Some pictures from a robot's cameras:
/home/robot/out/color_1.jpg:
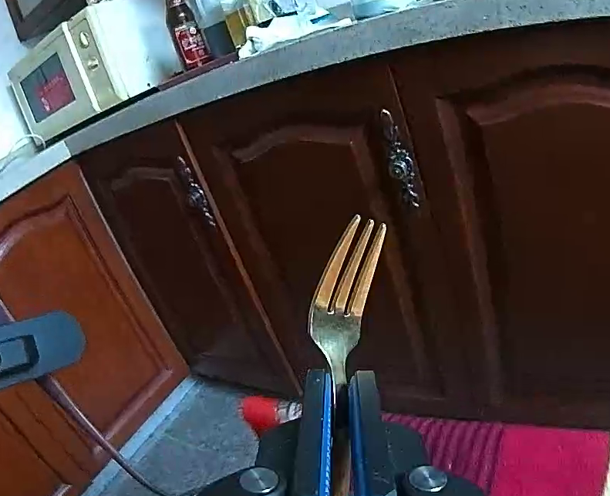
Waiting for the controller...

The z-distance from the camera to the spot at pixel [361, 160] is 67.2 centimetres.
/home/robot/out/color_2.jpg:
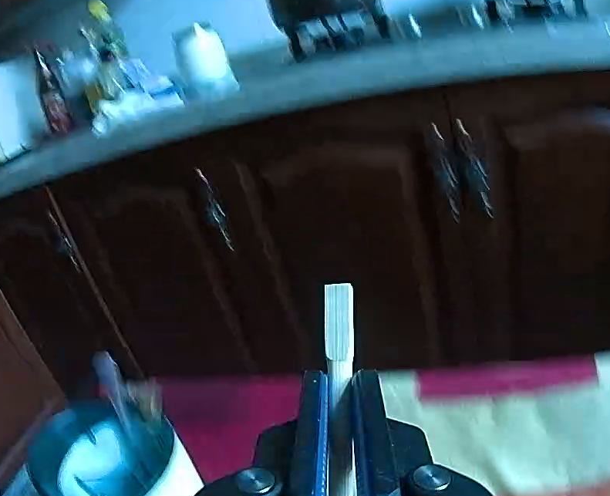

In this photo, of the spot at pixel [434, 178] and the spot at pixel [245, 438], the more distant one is the spot at pixel [434, 178].
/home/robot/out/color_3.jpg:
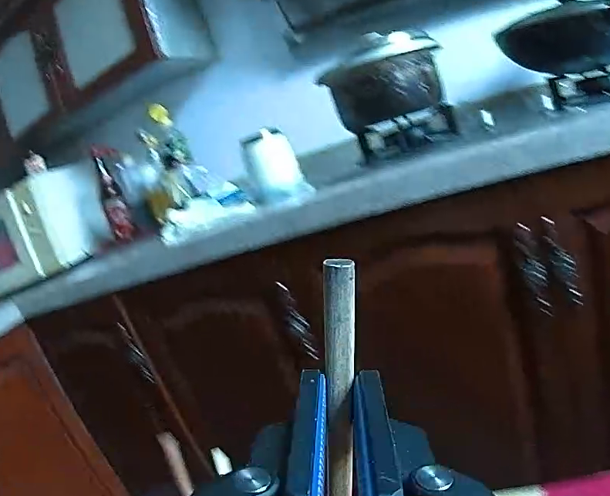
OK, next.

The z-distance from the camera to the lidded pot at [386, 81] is 79.8 centimetres.
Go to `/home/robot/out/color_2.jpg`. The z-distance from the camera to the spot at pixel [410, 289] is 82.7 centimetres.
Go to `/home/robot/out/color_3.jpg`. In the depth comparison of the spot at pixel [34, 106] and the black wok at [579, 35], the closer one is the black wok at [579, 35].
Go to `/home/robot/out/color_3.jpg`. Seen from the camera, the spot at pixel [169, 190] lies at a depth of 115.0 centimetres.
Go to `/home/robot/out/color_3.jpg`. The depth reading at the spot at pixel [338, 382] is 12.1 centimetres.
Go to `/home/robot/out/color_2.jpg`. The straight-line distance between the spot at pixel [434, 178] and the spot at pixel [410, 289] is 21.4 centimetres.
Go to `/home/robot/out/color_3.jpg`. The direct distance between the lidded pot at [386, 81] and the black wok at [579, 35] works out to 35.5 centimetres.
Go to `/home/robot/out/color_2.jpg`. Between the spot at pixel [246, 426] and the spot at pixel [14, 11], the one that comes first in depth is the spot at pixel [246, 426].
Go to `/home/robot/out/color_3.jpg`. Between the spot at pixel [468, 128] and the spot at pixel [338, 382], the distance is 84.6 centimetres.
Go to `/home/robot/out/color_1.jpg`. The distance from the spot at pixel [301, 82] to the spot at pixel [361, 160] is 14.1 centimetres.
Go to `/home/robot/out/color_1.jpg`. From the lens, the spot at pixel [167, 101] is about 77.3 centimetres away.
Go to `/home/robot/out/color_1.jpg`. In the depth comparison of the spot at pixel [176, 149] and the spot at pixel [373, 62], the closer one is the spot at pixel [373, 62].
